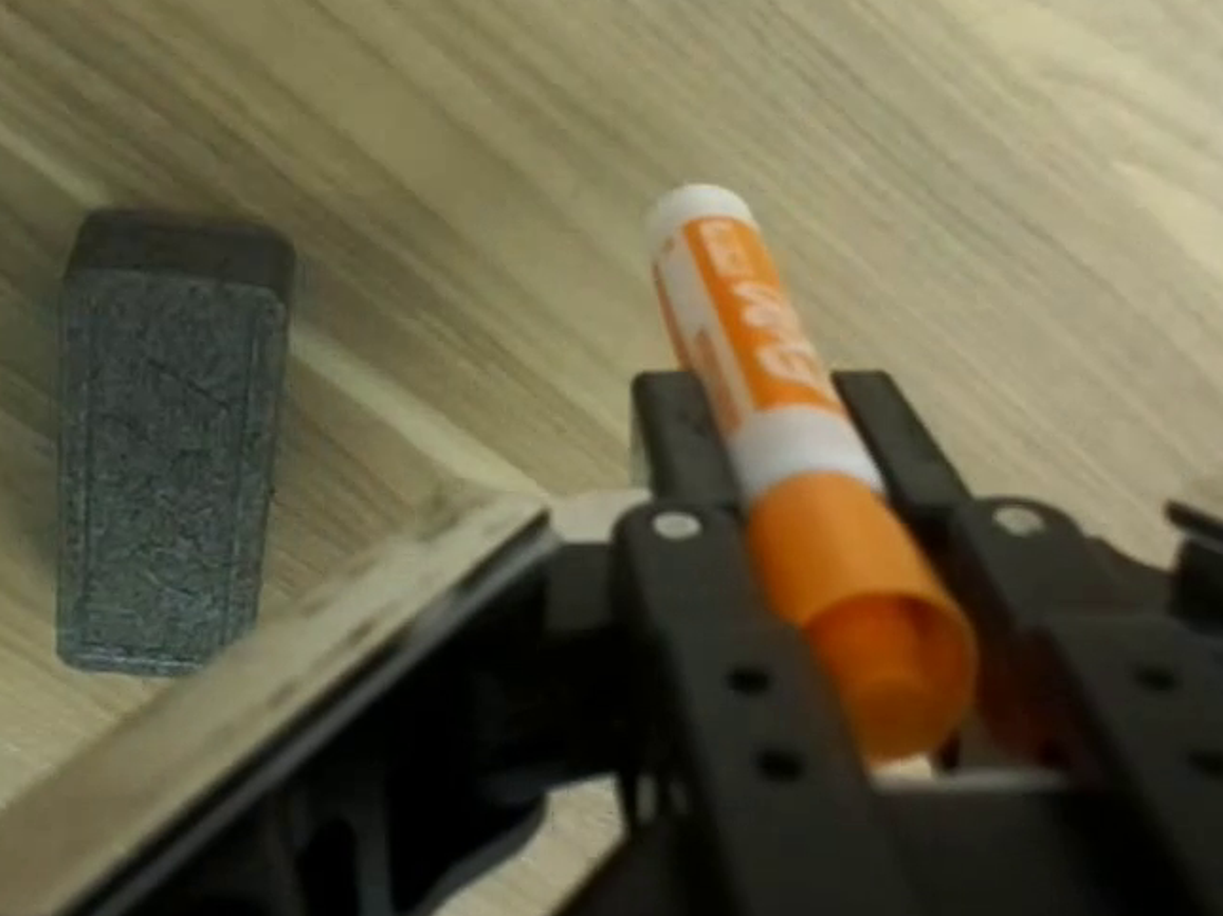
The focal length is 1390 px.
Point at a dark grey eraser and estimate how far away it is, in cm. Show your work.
Pixel: (179, 281)
Edges: (59, 434), (274, 456)
Apparent size = √((274 − 59)² + (456 − 434)²) = 216 px
True size ≈ 5.1 cm
Distance from the camera = focal length × true size / apparent size = 1390 × 5.1 / 216 = 32.8 cm
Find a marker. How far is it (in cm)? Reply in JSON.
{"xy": [844, 575], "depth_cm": 12.4}
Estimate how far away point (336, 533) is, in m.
0.391
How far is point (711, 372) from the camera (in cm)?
16.0
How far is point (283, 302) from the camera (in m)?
0.319
